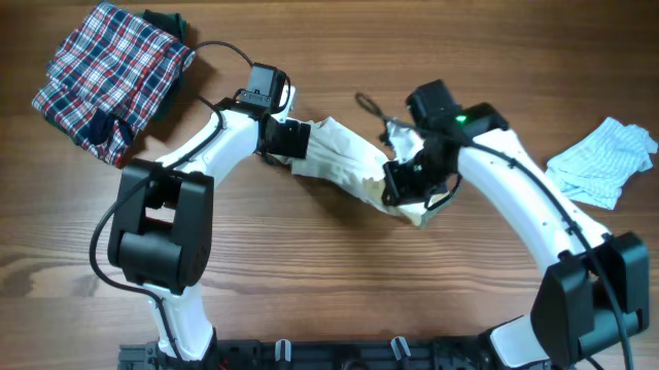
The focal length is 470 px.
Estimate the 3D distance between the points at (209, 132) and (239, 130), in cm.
4.2
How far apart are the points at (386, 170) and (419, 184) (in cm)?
5.4
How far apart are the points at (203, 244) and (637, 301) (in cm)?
43.4
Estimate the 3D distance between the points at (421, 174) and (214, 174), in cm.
30.1
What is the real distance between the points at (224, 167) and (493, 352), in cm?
46.7
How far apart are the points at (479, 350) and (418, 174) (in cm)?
28.3
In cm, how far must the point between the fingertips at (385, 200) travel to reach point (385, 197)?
1.2
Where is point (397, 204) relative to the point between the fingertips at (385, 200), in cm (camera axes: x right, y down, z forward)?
0.7, 0.1, -9.7
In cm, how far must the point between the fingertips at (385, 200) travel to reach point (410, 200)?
9.8
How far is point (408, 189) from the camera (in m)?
0.71
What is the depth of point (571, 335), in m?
0.43
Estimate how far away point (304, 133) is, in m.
0.87
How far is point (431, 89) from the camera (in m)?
0.65
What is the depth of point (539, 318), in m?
0.48
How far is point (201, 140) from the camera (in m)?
0.57
